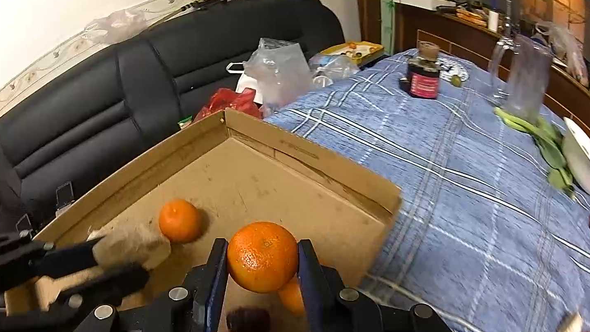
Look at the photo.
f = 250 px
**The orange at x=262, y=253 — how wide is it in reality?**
Roughly 1.2 inches

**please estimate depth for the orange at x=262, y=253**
Roughly 4.1 inches

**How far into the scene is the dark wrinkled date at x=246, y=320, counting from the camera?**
Roughly 5.2 inches

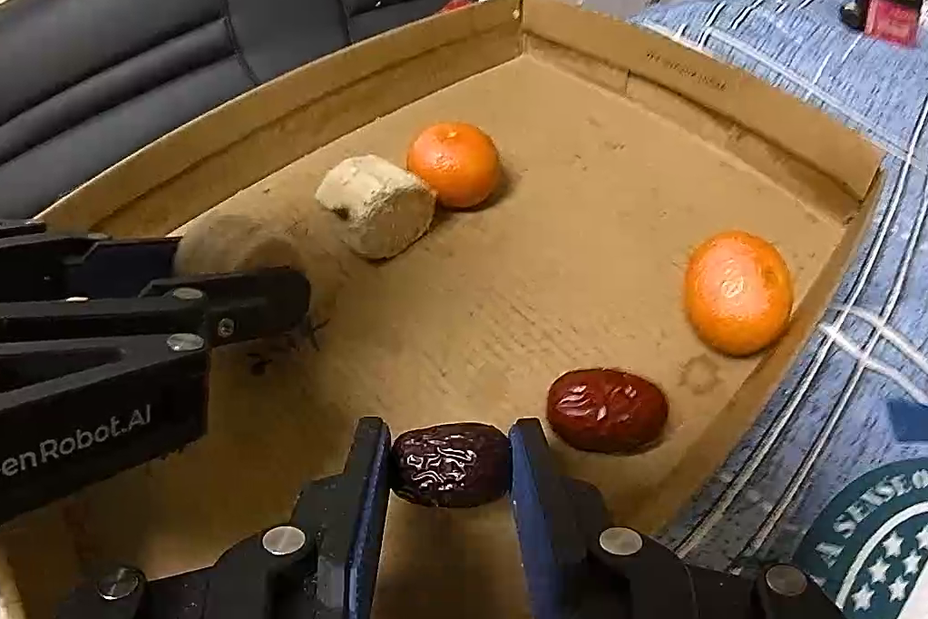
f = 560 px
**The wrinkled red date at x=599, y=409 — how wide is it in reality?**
Roughly 0.8 inches

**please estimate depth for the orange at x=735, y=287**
Roughly 5.5 inches

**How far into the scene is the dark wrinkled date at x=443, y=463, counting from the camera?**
Roughly 4.4 inches

